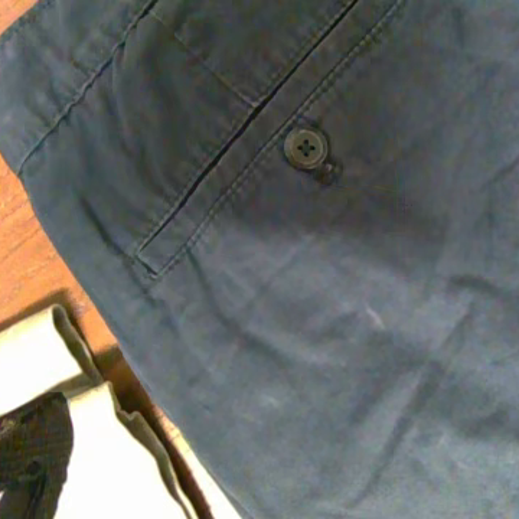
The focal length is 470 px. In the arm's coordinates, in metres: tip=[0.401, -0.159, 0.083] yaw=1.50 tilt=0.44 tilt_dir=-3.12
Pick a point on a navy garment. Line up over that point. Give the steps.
Navy garment: at (348, 315)
Going straight down, the gripper lands at: (306, 357)
Gap right in the image: about 0.015 m
Gap up in the image: about 0.016 m
Image right, in the arm's axes = (cos(yaw), sin(yaw)) = (cos(1.50), sin(1.50)) = (0.071, 0.997)
Image up, in the arm's axes = (-sin(yaw), cos(yaw)) = (-0.997, 0.071)
Move = gap right * image right + gap up * image up = 0.015 * (0.071, 0.997) + 0.016 * (-0.997, 0.071) = (-0.015, 0.016) m
Goal = tip + move = (0.401, -0.159) + (-0.015, 0.016) = (0.386, -0.143) m
Length of the move = sqrt((-0.015)^2 + 0.016^2) = 0.022 m
Lined up before moving (within 0.02 m)? 0.022 >= 0.02, so no
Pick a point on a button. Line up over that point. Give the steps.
Button: at (306, 142)
Going straight down, the gripper lands at: (306, 357)
Gap right in the image: about 0.000 m
Gap up in the image: about 0.076 m
Image right, in the arm's axes = (cos(yaw), sin(yaw)) = (cos(1.50), sin(1.50)) = (0.071, 0.997)
Image up, in the arm's axes = (-sin(yaw), cos(yaw)) = (-0.997, 0.071)
Move = gap right * image right + gap up * image up = 0.000 * (0.071, 0.997) + 0.076 * (-0.997, 0.071) = (-0.076, 0.005) m
Goal = tip + move = (0.401, -0.159) + (-0.076, 0.005) = (0.325, -0.154) m
Length of the move = sqrt((-0.076)^2 + 0.005^2) = 0.076 m
Lined up before moving (within 0.02 m)? 0.076 >= 0.02, so no
